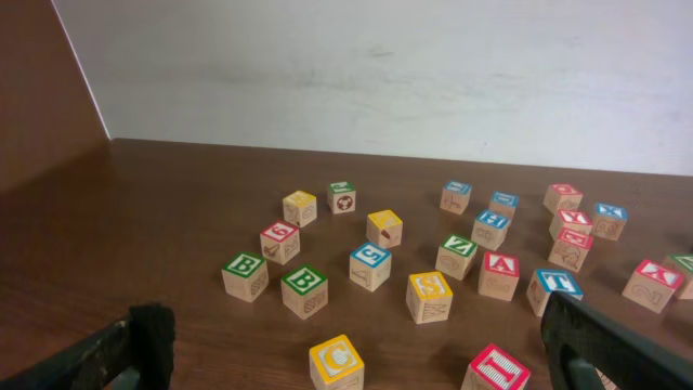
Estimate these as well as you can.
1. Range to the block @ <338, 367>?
About 9.3 in from the camera.
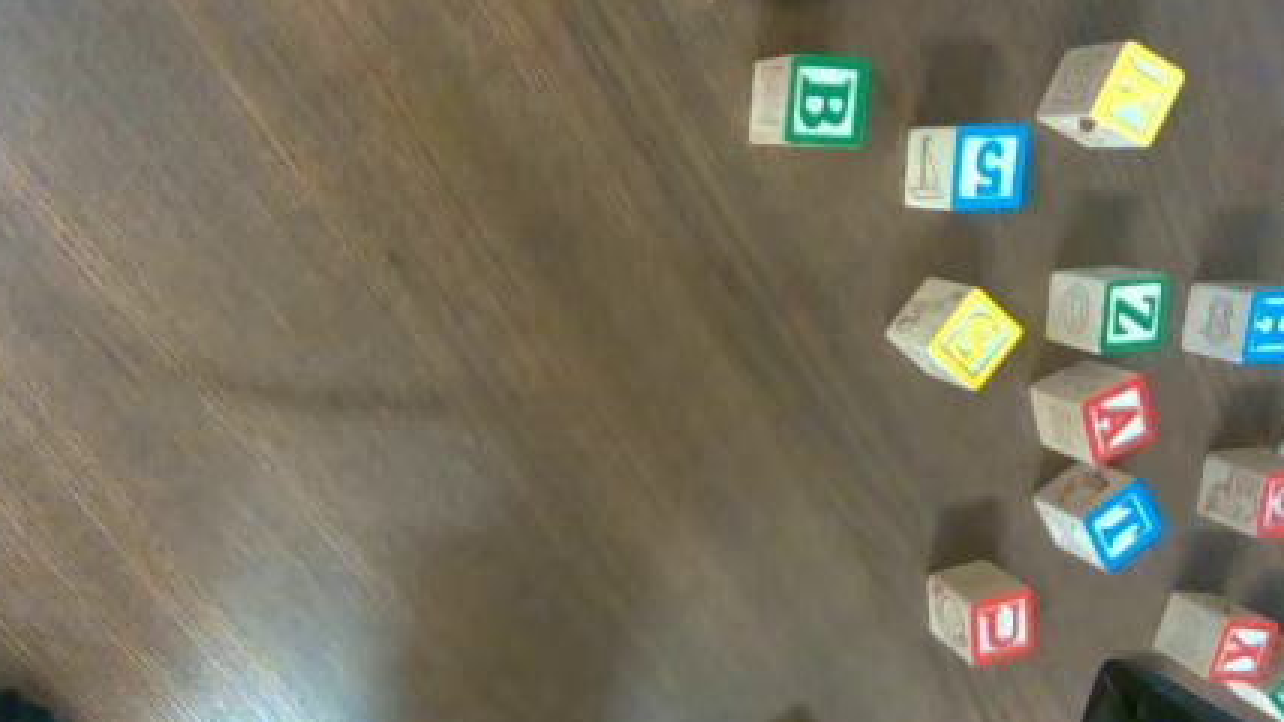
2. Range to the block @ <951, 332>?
About 14.6 in from the camera.
